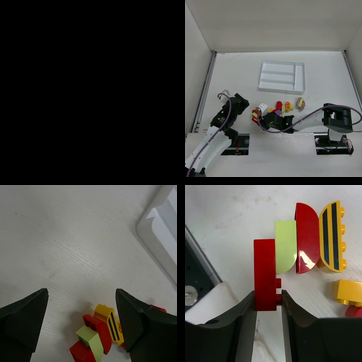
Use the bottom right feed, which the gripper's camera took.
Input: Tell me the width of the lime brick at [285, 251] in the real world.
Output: Something like 18mm.
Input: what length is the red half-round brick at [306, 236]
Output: Best guess, 58mm.
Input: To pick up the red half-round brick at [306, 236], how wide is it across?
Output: Something like 19mm.
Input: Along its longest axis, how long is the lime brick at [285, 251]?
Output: It comes to about 44mm.
